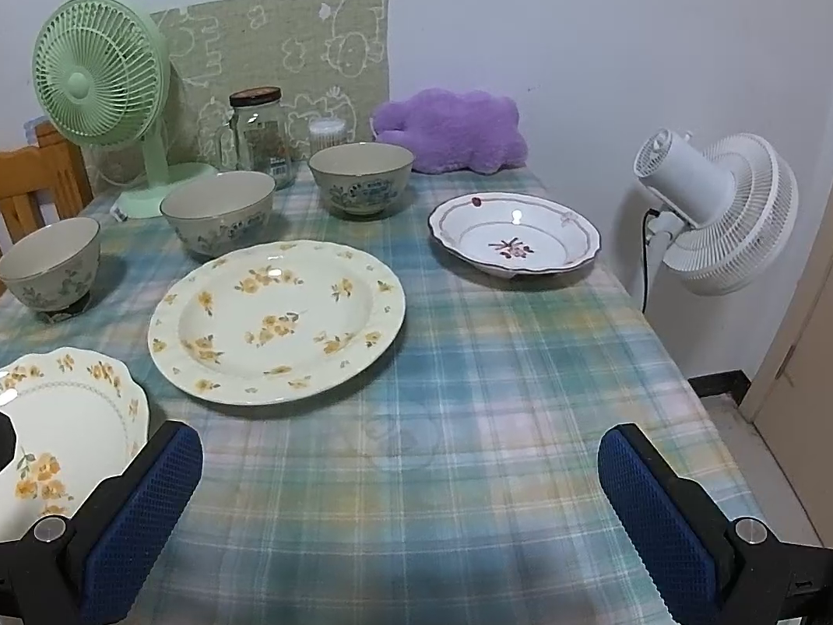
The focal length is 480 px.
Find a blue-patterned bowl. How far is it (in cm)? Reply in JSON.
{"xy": [361, 179], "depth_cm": 50.3}
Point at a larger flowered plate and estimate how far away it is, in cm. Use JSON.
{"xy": [270, 323], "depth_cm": 39.4}
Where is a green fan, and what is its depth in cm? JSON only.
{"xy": [101, 56], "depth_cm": 43.6}
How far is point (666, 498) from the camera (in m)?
0.07
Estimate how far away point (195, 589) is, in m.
0.21
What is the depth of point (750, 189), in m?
0.57
